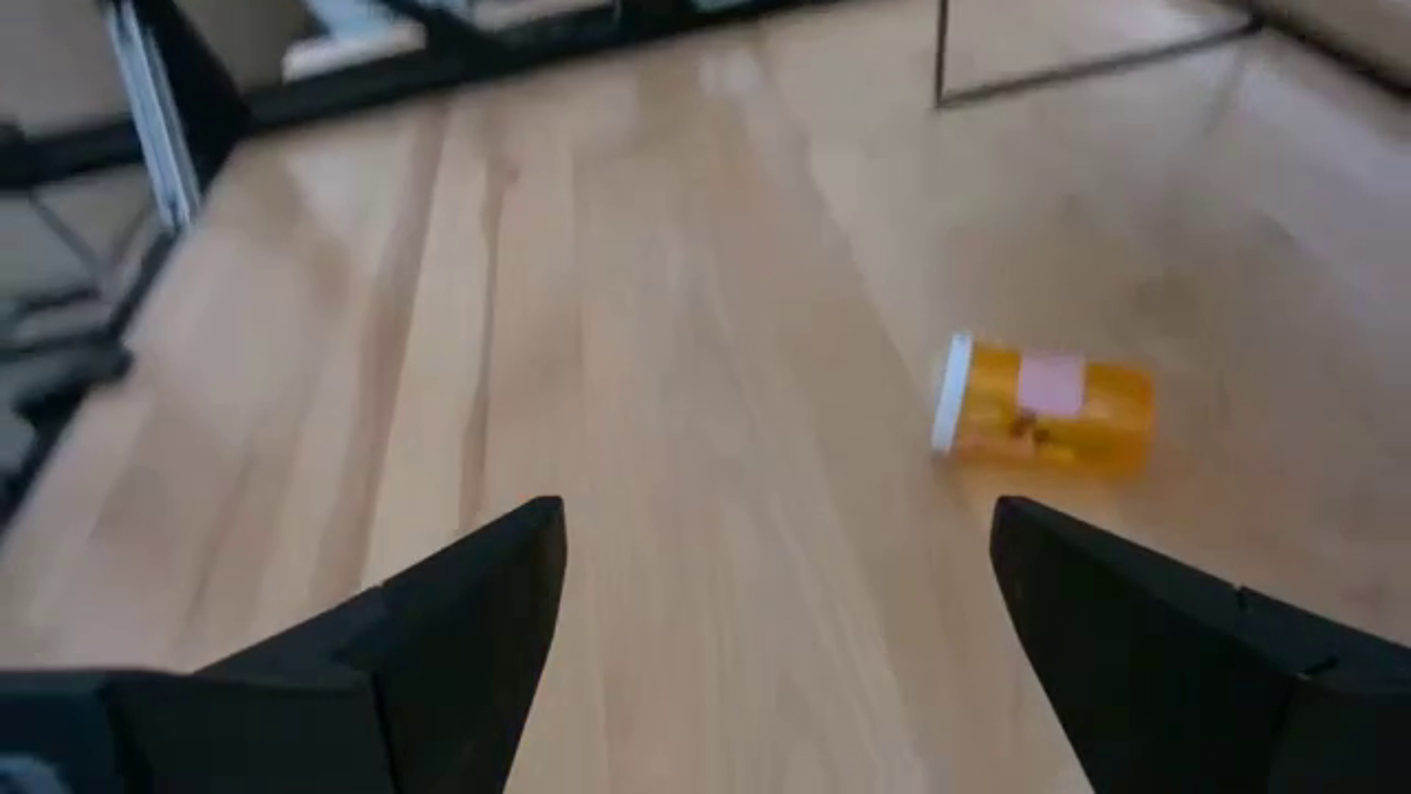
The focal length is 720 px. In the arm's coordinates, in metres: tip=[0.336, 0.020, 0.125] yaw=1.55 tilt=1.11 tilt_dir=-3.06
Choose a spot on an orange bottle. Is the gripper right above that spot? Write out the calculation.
Orange bottle: at (1041, 409)
Going straight down, the gripper lands at: (831, 771)
Offset right in the picture ≈ 0.084 m
Offset up in the picture ≈ 0.103 m
Picture right, in the arm's axes = (cos(yaw), sin(yaw)) = (cos(1.55), sin(1.55)) = (0.021, 1.000)
Picture up, in the arm's axes = (-sin(yaw), cos(yaw)) = (-1.000, 0.021)
Move = offset right * picture right + offset up * picture up = 0.084 * (0.021, 1.000) + 0.103 * (-1.000, 0.021) = (-0.101, 0.086) m
Goal = tip + move = (0.336, 0.020) + (-0.101, 0.086) = (0.235, 0.106) m
Length of the move = sqrt((-0.101)^2 + 0.086^2) = 0.133 m
Lined up (within 0.02 m)? 0.133 >= 0.02, so no
